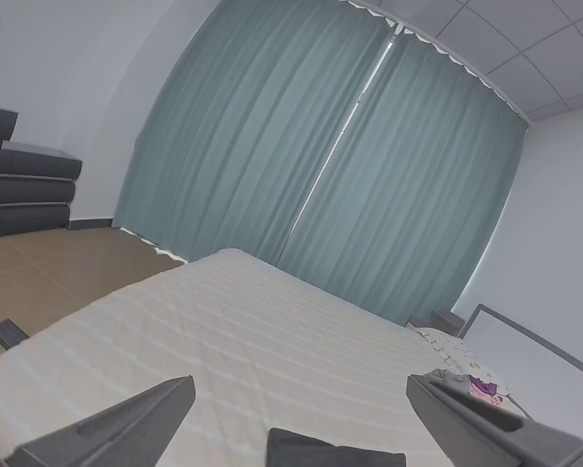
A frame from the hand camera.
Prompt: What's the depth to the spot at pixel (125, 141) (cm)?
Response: Somewhere near 166.1 centimeters.

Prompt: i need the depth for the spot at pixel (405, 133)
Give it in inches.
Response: About 67.5 inches from the camera.

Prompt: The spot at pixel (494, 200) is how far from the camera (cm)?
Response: Close to 171.5 centimeters.

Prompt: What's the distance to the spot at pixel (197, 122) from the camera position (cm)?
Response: It's roughly 175.9 centimeters from the lens.

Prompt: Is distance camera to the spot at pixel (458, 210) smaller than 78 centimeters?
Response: no

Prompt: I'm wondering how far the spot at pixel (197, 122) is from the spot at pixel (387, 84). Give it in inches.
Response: About 62.7 inches apart.

